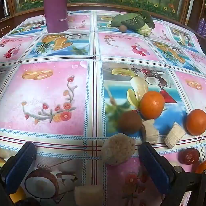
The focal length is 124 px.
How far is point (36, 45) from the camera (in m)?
0.241
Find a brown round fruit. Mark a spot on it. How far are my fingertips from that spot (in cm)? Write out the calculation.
Where the fingertips would meet: pixel (87, 139), depth ≈ 13.1 cm
Brown round fruit: pixel (130, 121), depth ≈ 10.8 cm
Ahead = object depth - fingertip depth = 10.8 - 13.1 = -2.3 cm
Right of the fingertips ≈ 3.9 cm
Down from the fingertips ≈ -2.2 cm
Straight-line distance = √(ahead² + right² + down²) = √((-2.3)² + 3.9² + (-2.2)²) = 5.0 cm
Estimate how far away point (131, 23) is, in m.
0.288
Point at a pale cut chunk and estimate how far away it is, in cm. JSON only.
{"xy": [174, 138], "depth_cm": 9.6}
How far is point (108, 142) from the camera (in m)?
0.093
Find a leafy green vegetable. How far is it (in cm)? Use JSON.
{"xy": [133, 21], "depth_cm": 28.2}
